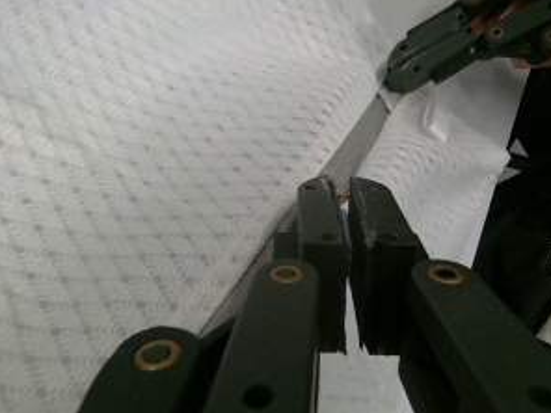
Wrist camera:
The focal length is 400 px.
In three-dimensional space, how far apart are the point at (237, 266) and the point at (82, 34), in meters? 0.083 m.
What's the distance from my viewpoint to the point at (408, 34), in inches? 6.9 in.
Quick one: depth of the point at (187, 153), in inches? 5.1 in.
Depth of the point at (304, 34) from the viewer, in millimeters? 167 mm.
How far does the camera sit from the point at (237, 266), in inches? 5.1 in.
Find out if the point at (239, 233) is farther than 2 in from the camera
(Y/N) Y.
